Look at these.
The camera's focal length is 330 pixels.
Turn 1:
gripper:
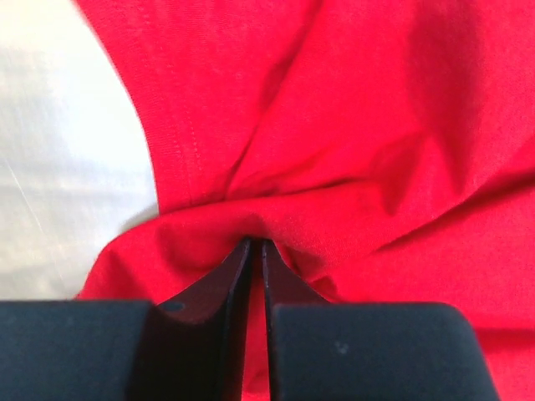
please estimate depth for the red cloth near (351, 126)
It's about 13.1cm away.
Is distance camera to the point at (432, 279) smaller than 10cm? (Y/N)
N
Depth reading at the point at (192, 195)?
Approximately 14.0cm.
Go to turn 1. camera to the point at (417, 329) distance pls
3.2cm, roughly.
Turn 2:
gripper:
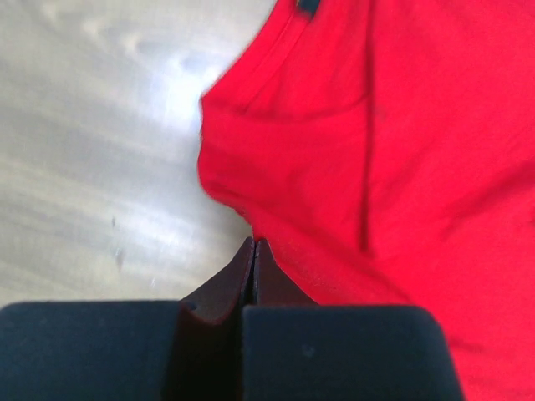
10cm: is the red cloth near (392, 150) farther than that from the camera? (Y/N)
Y
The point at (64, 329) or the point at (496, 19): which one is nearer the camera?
the point at (64, 329)
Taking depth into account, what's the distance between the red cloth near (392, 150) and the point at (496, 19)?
Around 9.6cm, point to point.
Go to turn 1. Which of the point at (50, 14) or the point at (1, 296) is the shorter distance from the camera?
That's the point at (50, 14).
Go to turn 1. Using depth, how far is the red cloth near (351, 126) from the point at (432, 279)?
Straight line: 7.7cm.
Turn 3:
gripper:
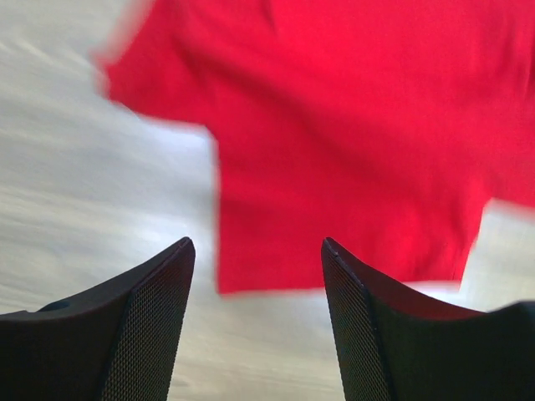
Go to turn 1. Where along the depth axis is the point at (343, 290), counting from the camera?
Maybe 14.9cm.
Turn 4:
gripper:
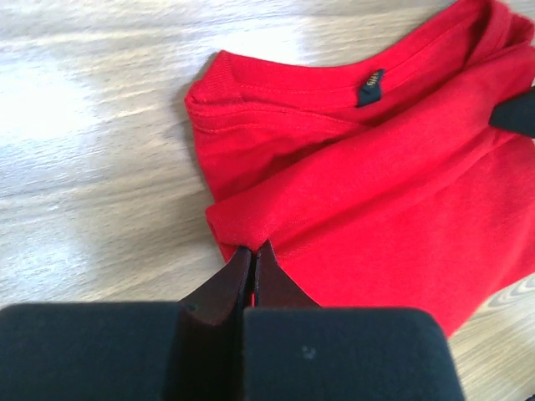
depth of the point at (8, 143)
12.6cm or so.
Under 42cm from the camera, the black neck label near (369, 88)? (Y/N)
Y
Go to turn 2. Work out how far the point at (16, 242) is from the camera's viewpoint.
Roughly 20.5cm.
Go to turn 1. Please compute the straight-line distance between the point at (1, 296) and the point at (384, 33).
Close to 20.5cm.
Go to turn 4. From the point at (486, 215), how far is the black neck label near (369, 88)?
Roughly 13.2cm in a straight line.
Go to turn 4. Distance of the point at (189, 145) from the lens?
It's 15.3cm away.
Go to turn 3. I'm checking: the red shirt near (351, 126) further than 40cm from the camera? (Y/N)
N
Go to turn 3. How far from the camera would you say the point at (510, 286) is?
About 23.0cm.
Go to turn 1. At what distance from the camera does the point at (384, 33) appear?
About 12.1cm.
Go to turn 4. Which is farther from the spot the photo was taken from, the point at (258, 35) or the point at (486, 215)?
The point at (486, 215) is the farther one.
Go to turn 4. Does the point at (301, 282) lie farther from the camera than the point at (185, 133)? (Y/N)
Y
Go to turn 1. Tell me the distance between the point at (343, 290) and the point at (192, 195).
I'd say 8.0cm.
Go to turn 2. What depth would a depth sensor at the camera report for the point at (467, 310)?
The depth is 23.2cm.
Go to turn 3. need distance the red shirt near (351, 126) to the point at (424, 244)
That's roughly 9.5cm.
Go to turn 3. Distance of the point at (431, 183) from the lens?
20.7cm or so.
